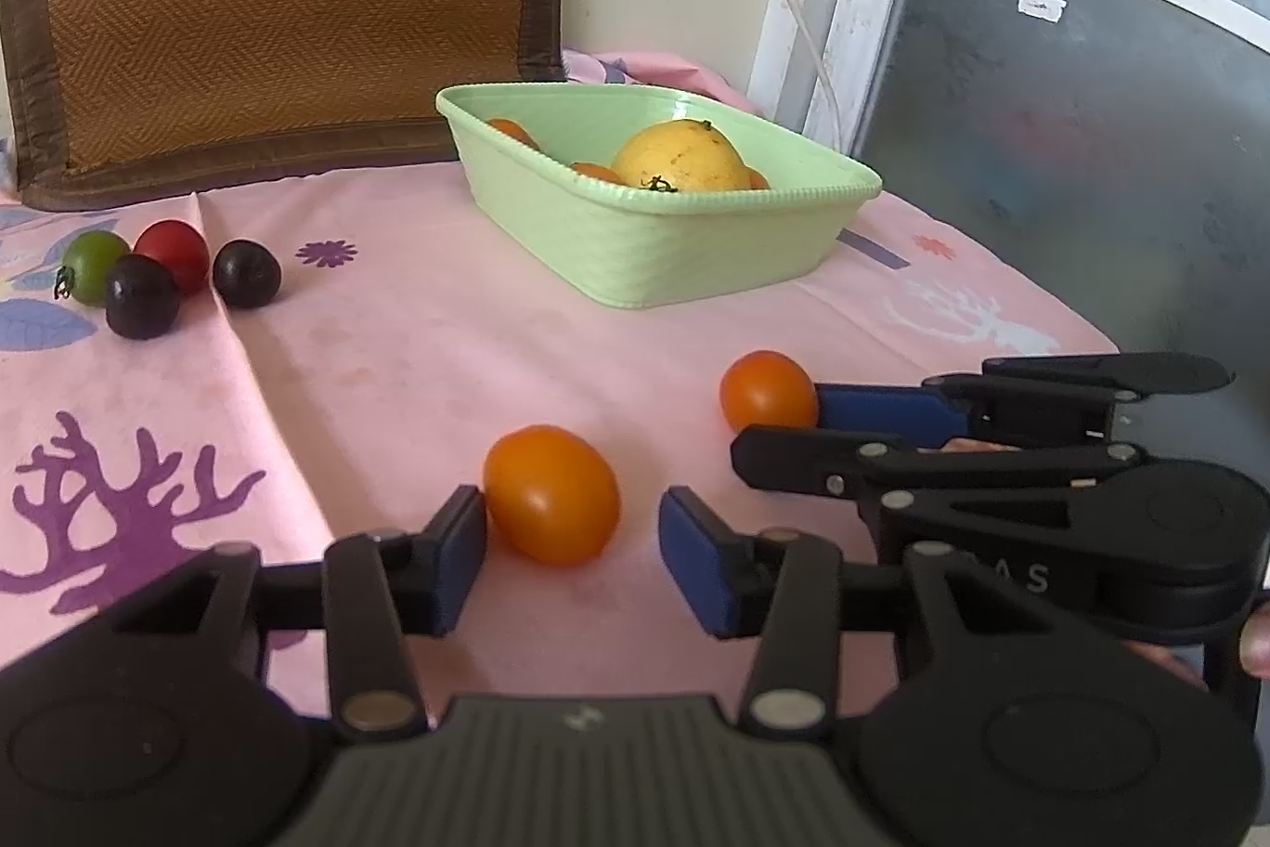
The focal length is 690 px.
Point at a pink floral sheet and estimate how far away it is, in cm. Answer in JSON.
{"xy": [20, 464], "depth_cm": 14.5}
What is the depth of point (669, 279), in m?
0.26
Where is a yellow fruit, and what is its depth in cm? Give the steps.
Position in the image: (681, 154)
Edges: (617, 155), (738, 155)
Apparent size = 738 - 617 = 121 px
Real size: about 5.2 cm
Depth = focal length * real size / apparent size = 690 * 5.2 / 121 = 29.7 cm
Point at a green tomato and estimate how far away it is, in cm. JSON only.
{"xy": [93, 254], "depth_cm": 20.3}
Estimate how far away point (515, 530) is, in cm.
15.2
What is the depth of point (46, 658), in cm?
5.4
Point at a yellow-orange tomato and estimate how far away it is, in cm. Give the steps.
Position in the image: (552, 498)
Edges: (488, 453), (611, 535)
Apparent size = sqrt((611 - 488)^2 + (535 - 453)^2) = 148 px
Real size: about 3.4 cm
Depth = focal length * real size / apparent size = 690 * 3.4 / 148 = 15.9 cm
